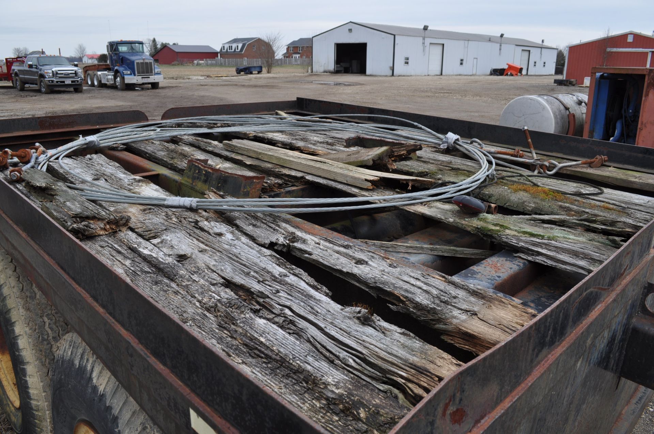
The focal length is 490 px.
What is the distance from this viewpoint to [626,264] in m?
1.89

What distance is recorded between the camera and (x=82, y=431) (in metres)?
2.24

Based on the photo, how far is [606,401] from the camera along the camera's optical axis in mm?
2252

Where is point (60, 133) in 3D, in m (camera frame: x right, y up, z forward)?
(-2.47, 0.78, 4.59)

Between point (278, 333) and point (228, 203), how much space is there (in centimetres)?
114

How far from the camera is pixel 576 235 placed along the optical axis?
2.32 metres

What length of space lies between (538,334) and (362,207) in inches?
50.7

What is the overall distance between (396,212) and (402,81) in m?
29.4

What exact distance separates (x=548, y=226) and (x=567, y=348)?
1020mm

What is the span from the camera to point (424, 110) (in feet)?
51.3

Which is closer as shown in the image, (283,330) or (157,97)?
(283,330)

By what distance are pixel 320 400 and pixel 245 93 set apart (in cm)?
2071

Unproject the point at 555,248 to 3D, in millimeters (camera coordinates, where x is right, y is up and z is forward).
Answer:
(1001, -139, 2170)

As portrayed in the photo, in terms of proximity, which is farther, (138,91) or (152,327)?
(138,91)

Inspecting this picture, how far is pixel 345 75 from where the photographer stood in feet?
131

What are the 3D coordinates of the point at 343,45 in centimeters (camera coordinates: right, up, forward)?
(140, 1460, 4206)

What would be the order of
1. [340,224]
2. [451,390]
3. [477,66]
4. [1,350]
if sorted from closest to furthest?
[451,390] → [340,224] → [1,350] → [477,66]

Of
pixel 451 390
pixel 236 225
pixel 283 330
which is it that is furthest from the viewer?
pixel 236 225

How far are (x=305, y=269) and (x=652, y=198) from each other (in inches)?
82.5

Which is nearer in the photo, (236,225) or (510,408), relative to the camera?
(510,408)

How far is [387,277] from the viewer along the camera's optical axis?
188 cm

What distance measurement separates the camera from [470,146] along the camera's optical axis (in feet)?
13.0

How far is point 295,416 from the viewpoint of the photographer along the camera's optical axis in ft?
3.27
